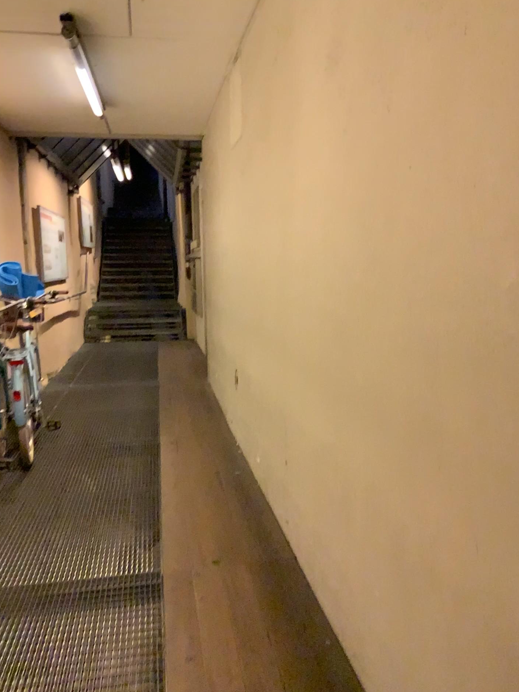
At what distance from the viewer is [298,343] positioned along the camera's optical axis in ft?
7.79

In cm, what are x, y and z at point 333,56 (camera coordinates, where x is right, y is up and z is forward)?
(24, 92, 185)

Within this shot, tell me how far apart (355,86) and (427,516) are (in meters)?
1.19

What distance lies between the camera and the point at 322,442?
2.09 m

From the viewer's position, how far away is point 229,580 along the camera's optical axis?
2.47m

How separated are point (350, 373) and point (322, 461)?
0.44 m

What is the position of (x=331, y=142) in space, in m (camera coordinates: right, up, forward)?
(0.23, 0.67, 1.91)

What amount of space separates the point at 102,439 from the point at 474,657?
3754 mm

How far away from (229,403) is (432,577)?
129 inches

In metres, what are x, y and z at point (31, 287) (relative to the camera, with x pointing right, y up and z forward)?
(-1.85, 0.47, 4.74)

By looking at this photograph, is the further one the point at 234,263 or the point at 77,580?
the point at 234,263

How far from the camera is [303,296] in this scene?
2.29m

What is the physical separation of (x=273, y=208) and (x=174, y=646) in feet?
6.25

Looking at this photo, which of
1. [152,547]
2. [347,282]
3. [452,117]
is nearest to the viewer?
[452,117]

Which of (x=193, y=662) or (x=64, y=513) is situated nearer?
(x=193, y=662)

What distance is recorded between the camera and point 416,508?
1.39m

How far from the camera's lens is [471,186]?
112 centimetres

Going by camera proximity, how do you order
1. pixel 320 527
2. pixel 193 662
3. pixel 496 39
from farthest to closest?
pixel 320 527 > pixel 193 662 > pixel 496 39

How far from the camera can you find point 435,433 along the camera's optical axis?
129 centimetres

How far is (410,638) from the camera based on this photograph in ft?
4.73

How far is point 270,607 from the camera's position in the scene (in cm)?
226

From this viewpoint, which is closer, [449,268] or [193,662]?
[449,268]

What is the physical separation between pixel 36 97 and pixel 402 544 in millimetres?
3923
